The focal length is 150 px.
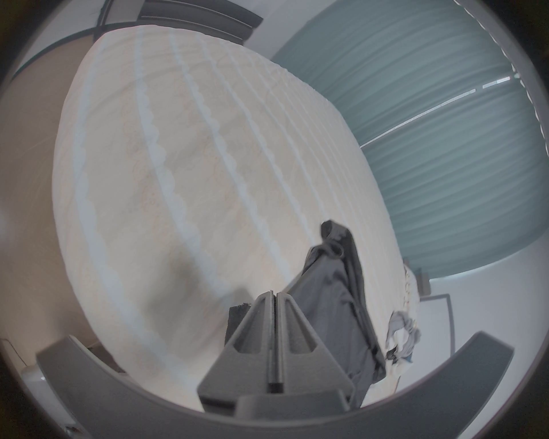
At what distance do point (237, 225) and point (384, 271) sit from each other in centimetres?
65.3

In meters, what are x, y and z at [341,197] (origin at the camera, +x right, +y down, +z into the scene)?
(0.178, -0.058, 0.368)

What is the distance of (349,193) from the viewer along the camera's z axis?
0.42 m

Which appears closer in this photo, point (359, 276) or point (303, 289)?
point (303, 289)

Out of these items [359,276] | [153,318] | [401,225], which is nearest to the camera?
[153,318]

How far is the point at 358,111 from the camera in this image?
1.14 m

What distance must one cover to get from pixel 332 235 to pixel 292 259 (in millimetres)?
88

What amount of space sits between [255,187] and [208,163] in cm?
6.4

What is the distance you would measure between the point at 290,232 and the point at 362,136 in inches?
62.15

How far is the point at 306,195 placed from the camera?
10.10 inches

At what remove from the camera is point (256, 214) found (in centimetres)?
17.6

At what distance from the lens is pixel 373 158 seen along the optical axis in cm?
124.3

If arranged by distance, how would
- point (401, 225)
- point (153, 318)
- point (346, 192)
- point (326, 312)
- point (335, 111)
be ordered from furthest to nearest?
point (401, 225), point (335, 111), point (346, 192), point (326, 312), point (153, 318)

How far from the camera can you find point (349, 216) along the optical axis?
1.219 feet

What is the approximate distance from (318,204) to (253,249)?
170 millimetres

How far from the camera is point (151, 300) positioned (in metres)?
0.09

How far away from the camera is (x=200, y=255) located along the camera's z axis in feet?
0.40

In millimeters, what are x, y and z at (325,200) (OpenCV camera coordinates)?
(107, -39, 300)

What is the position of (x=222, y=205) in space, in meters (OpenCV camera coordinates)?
(-0.054, -0.014, 0.150)

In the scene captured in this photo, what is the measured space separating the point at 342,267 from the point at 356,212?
237mm

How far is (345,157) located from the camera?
53.5 centimetres

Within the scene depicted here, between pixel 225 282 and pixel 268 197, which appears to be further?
pixel 268 197

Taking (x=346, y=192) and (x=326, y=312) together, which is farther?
(x=346, y=192)
